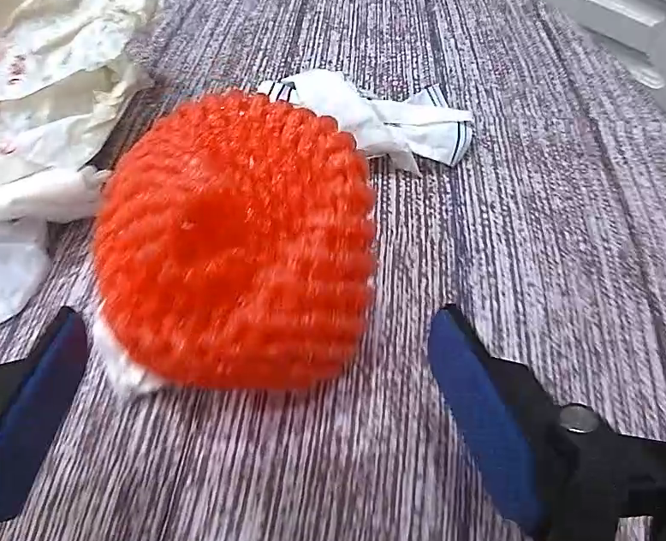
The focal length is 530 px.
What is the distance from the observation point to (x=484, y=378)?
0.314 feet

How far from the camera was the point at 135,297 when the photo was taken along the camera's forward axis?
12.0 cm

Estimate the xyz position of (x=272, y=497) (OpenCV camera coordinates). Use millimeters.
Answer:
(-16, 67, 144)

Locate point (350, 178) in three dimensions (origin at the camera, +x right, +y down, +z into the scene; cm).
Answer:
(0.4, -2.2, 12.5)

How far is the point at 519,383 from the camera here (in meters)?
0.092

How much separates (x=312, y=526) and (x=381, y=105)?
15.9 cm

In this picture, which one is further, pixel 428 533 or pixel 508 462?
pixel 428 533

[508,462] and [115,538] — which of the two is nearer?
[508,462]

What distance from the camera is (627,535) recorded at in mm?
128

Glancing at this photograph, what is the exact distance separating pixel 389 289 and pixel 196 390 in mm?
74

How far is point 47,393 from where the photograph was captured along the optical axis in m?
0.090

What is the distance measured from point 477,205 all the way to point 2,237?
0.634ft

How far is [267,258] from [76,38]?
0.147m

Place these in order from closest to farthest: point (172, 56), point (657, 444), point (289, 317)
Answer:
point (657, 444) < point (289, 317) < point (172, 56)

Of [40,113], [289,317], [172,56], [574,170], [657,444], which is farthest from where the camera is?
[172,56]

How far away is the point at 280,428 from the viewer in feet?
0.517

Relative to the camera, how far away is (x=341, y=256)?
12.2cm

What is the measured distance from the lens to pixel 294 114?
0.436 ft

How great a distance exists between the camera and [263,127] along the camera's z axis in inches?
5.12

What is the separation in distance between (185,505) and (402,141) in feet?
0.510

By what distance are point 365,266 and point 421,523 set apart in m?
0.077

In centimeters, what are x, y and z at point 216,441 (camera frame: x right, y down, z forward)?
(-3.4, 5.4, 15.5)

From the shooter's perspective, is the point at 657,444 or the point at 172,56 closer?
the point at 657,444
